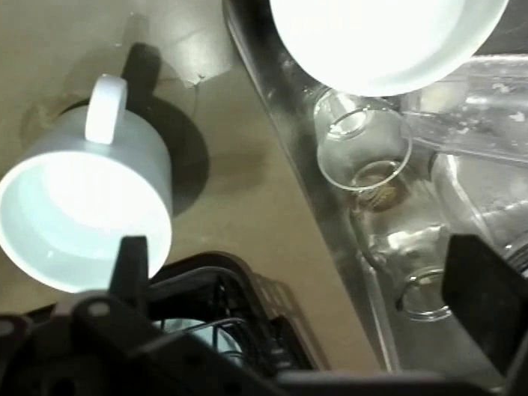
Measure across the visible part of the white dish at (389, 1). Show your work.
Real size ≈ 15.4 cm
Edge pixels: (272, 14), (501, 14)
Size in pixels = 501 − 272 = 229 px
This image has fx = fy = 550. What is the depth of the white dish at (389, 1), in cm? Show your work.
Distance = focal length × real size ÷ size in pixels = 550 × 15.4 ÷ 229 = 37.0 cm
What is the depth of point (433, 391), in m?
0.09
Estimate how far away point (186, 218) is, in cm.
35.6
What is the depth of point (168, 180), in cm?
28.8
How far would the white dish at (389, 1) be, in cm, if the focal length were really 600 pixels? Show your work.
Distance = focal length × real size ÷ size in pixels = 600 × 15.4 ÷ 229 = 40.3 cm
